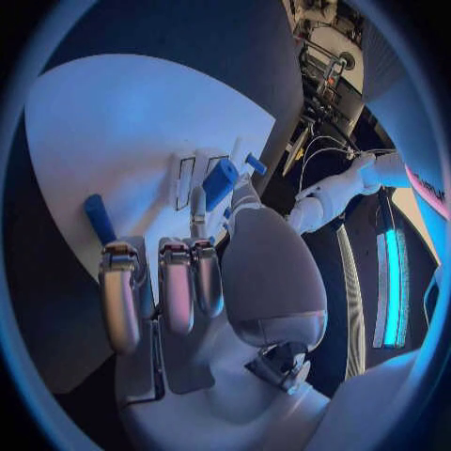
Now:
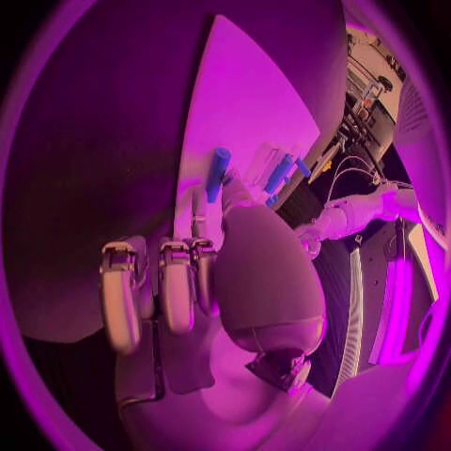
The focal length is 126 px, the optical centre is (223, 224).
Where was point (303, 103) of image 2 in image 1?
[224, 85]
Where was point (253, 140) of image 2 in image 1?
[148, 162]
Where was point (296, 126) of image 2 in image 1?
[226, 118]
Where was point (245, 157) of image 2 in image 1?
[148, 185]
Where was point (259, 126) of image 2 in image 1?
[148, 142]
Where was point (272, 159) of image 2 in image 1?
[193, 172]
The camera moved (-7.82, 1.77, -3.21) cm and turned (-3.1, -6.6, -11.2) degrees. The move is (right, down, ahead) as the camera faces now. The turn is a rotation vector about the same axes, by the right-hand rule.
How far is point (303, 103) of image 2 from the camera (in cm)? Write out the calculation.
Same point in image 1: (224, 85)
Lens distortion: too large to triangulate
Depth by eye: about 12.9 cm
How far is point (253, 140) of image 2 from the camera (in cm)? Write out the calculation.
Same point in image 1: (148, 162)
Lens distortion: too large to triangulate
Depth by eye: about 12.9 cm
